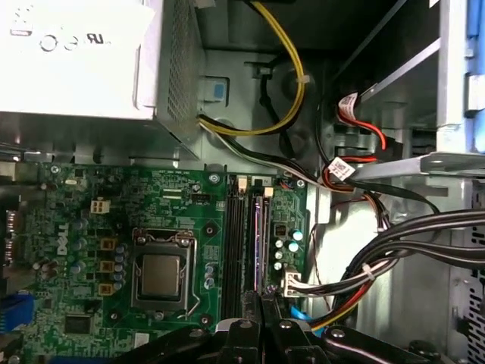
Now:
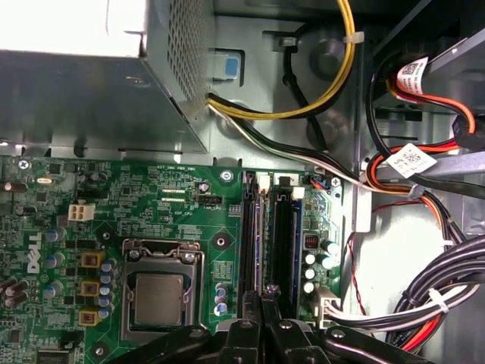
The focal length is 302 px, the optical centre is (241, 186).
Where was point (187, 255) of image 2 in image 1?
[183, 240]
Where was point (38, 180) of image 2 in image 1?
[66, 182]
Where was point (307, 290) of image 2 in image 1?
[276, 268]
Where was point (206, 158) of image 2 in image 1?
[198, 164]
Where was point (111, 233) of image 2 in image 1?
[123, 223]
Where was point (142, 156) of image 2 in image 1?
[147, 163]
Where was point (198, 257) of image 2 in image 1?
[191, 242]
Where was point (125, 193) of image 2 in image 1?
[134, 192]
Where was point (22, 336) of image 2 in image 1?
[53, 304]
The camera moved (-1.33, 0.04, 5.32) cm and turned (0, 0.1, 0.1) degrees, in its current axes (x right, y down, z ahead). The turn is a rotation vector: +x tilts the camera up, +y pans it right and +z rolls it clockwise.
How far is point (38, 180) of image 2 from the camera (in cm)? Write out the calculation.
Same point in image 1: (66, 182)
Lens distortion: small
Corrected for the turn = (66, 182) rotated by (0, -0.1, -0.1) degrees = (65, 182)
Parallax in x = 65 - 38 = 27 px
Pixels from centre = 65 - 241 = -176 px
Depth = (focal length * move right - pixels from centre * move ahead) / parallax = (302 * (-1.33) - (-176) * 5.32) / 27 = (-401.66 - (-936.32)) / 27 = 534.66 / 27 = 19.8 cm
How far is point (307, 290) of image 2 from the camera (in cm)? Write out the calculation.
Same point in image 1: (276, 268)
Lens distortion: small
Corrected for the turn = (276, 268) rotated by (0, -0.1, -0.1) degrees = (276, 268)
Parallax in x = 276 - 307 = -31 px
Pixels from centre = 276 - 241 = 35 px
Depth = (focal length * move right - pixels from centre * move ahead) / parallax = (302 * (-1.33) - 35 * 5.32) / (-31) = (-401.66 - 186.2) / (-31) = -587.86 / (-31) = 19.0 cm
